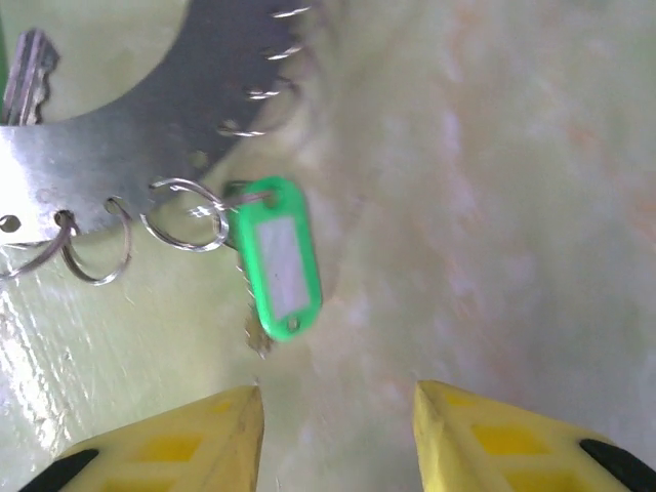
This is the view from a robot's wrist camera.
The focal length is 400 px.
[request] how long the green key at x=270, y=228 is, in inches? Roughly is fine. Tell me briefly.
[reply] It's 2 inches long.
[request] Check whether the green key at x=270, y=228 measures more than 0.4 inches from side to side. Return a boolean.
[reply] True
[request] From the camera, how far is the green key at x=270, y=228, in inches? Roughly is fine. Tell me briefly.
[reply] It's roughly 5 inches from the lens.
